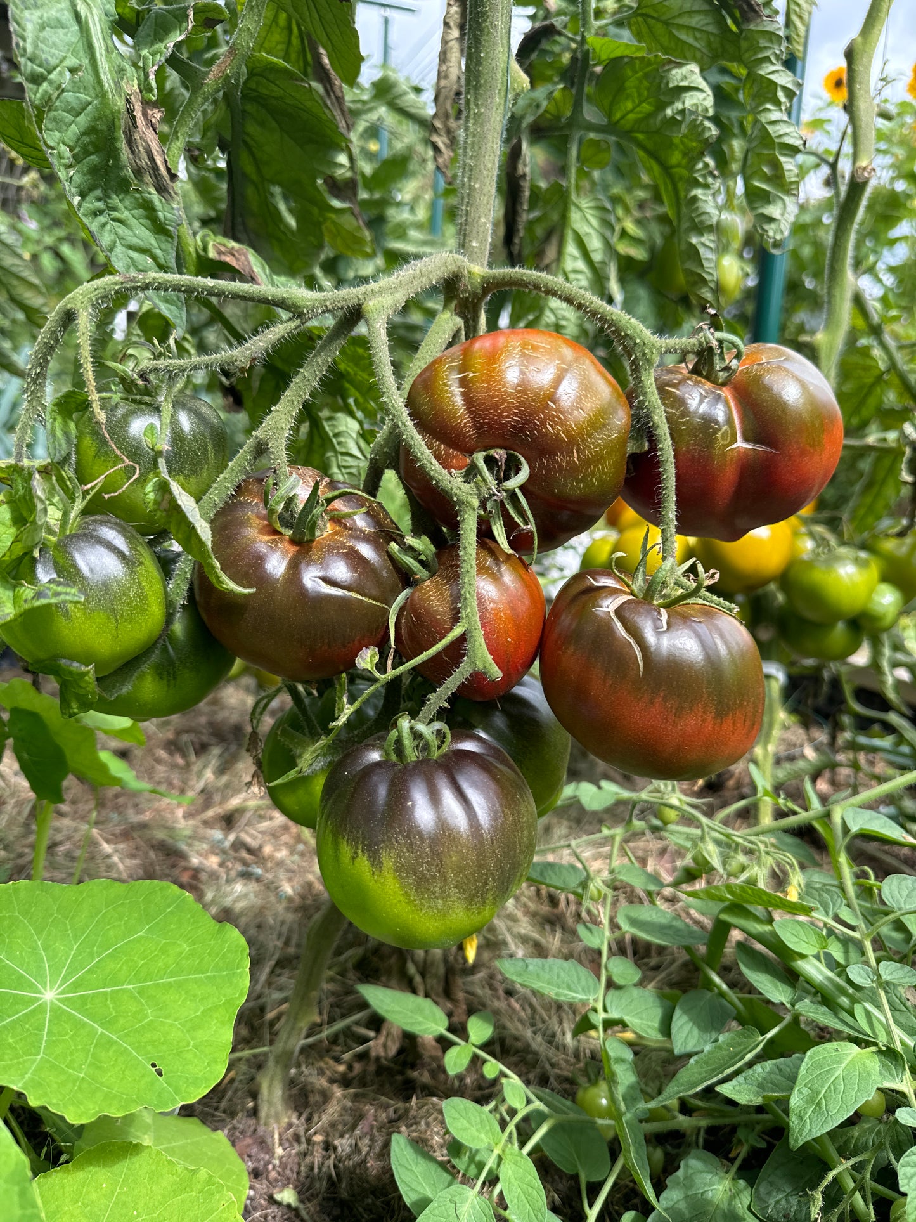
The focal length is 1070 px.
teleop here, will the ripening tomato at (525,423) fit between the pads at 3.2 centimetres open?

no

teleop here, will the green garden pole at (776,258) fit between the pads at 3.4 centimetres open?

yes

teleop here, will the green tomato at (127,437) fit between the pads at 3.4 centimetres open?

no

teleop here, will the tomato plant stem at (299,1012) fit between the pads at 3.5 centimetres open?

yes

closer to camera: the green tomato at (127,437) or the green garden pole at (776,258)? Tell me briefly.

The green tomato is closest.

